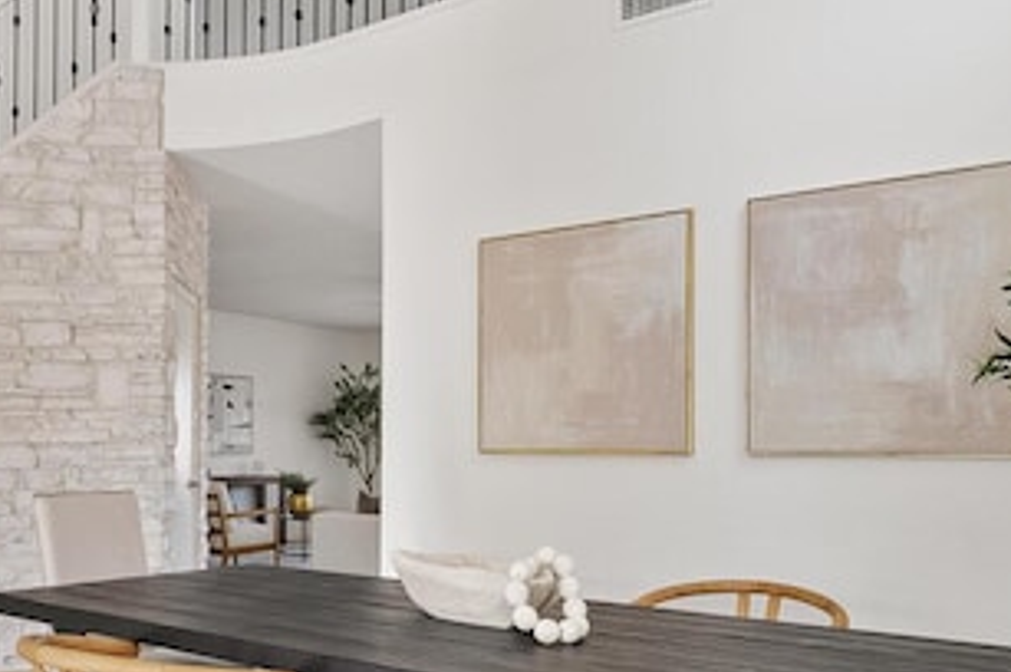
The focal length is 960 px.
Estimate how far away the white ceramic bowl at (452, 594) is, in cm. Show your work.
Endpoints: (395, 574), (508, 589)
Physical size ≈ 25.2 cm
Size in pixels = sqrt((508 - 395)^2 + (589 - 574)^2) = 114 px
Depth = focal length * physical size / size in pixels = 960 * 25.2 / 114 = 212.2 cm
